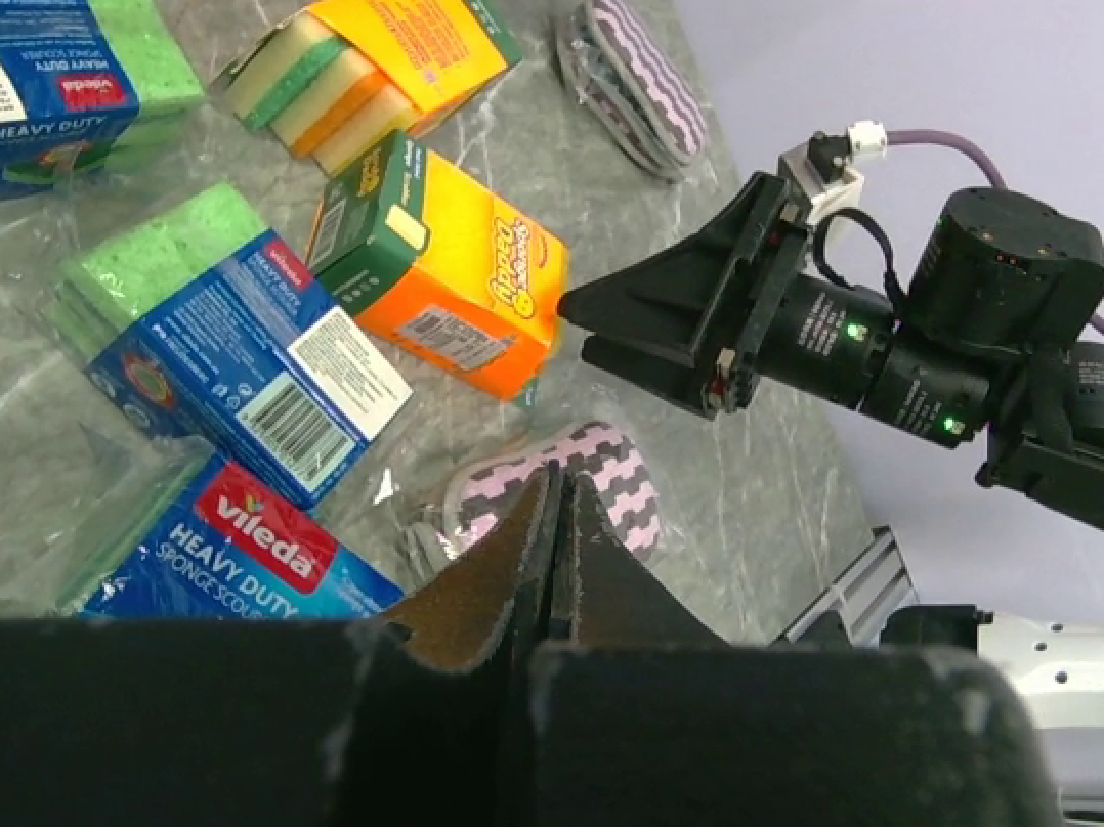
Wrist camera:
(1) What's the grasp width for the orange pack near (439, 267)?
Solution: roughly 9.3 centimetres
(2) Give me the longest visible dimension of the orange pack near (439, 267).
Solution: roughly 13.8 centimetres
